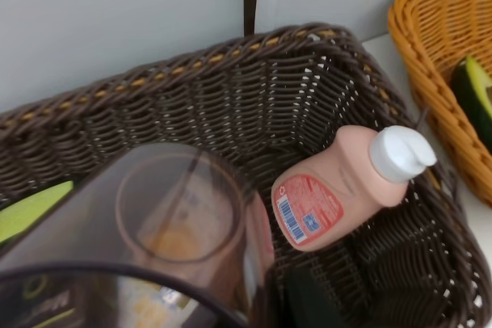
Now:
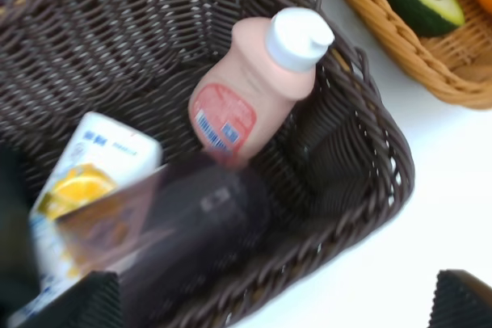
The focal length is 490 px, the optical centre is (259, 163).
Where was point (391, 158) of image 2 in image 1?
[472, 281]
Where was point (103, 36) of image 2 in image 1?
[214, 115]
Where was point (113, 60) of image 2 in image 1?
[213, 135]
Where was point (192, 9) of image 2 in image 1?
[293, 104]
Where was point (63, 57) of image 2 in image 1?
[175, 127]
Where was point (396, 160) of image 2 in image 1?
[477, 284]
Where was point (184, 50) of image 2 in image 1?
[274, 136]
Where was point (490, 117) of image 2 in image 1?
out of view
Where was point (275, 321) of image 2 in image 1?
out of view
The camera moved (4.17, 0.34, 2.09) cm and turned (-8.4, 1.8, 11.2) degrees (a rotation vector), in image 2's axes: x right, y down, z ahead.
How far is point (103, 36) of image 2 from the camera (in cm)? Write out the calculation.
In image 1: (214, 115)
Lens distortion: small
Corrected for the turn = (214, 115) rotated by (8.4, -1.8, -11.2) degrees = (181, 53)
Parallax in x = 181 − 103 = 78 px
Pixels from centre = 181 − 259 = -78 px
Depth = (focal length × move right − pixels from centre × move ahead) / parallax = (490 × 4.17 − (-78) × 2.09) / 78 = (2043.3 − (-163.02)) / 78 = 2206.32 / 78 = 28.3 cm
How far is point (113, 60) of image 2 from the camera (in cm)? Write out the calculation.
In image 1: (213, 135)
Lens distortion: small
Corrected for the turn = (213, 135) rotated by (8.4, -1.8, -11.2) degrees = (185, 73)
Parallax in x = 185 − 113 = 72 px
Pixels from centre = 185 − 259 = -74 px
Depth = (focal length × move right − pixels from centre × move ahead) / parallax = (490 × 4.17 − (-74) × 2.09) / 72 = (2043.3 − (-154.66)) / 72 = 2197.96 / 72 = 30.5 cm
